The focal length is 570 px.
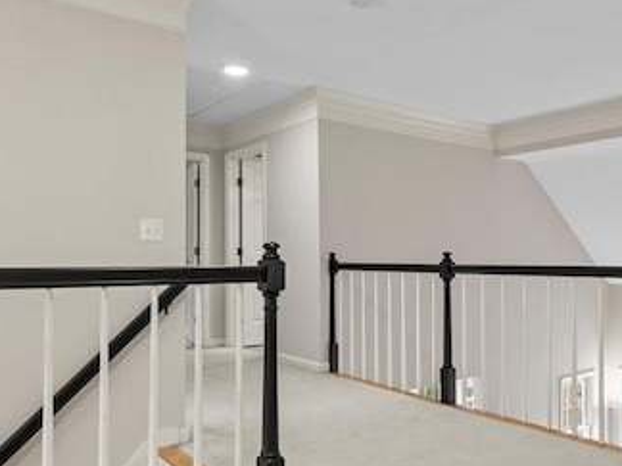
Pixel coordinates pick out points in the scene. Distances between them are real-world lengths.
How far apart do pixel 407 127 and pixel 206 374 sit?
285 centimetres

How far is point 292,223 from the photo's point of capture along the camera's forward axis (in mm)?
4939

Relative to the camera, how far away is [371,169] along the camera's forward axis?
5039 mm

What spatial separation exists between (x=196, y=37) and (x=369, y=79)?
1.42m

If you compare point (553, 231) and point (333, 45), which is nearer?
point (333, 45)

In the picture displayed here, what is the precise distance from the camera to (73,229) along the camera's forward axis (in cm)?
278

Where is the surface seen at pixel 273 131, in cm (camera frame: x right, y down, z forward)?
(-33, -92, 524)

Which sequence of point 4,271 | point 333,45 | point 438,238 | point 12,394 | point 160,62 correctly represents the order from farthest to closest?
point 438,238, point 333,45, point 160,62, point 12,394, point 4,271

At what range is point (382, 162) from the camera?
5.13m

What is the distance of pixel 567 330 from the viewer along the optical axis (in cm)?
727

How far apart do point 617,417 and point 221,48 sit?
292 inches

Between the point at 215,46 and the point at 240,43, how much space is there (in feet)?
0.60

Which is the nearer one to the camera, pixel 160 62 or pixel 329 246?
pixel 160 62

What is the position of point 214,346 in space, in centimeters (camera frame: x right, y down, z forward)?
(-101, 120, 599)

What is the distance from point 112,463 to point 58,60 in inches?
76.9

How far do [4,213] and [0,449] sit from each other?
1.03 metres

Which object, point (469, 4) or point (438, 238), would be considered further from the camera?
point (438, 238)

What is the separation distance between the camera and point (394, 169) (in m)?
5.22

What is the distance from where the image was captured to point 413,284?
5131 mm

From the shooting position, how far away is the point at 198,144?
593 cm

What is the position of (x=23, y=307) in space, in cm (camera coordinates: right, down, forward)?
(-130, 34, 263)

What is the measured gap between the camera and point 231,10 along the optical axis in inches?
131

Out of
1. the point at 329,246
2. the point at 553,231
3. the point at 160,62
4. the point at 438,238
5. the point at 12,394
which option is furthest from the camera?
the point at 553,231
